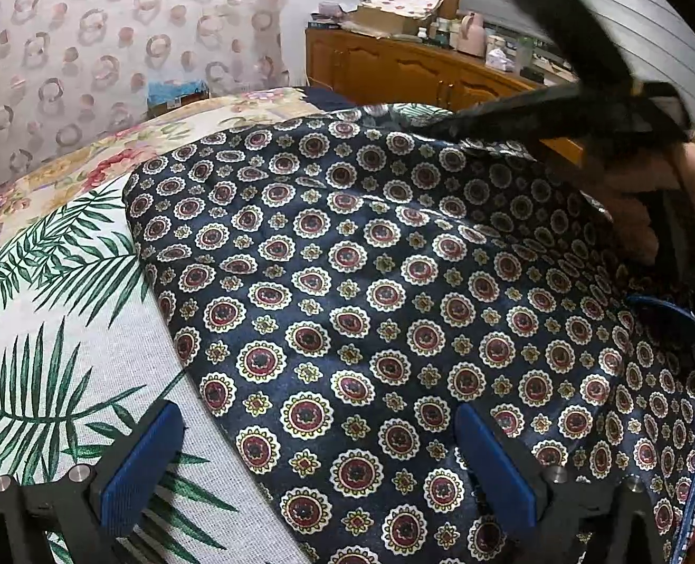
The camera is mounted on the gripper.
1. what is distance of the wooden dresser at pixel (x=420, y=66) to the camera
127.4 cm
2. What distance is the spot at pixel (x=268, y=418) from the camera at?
10.3 cm
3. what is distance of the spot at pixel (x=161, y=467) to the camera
7.9 cm
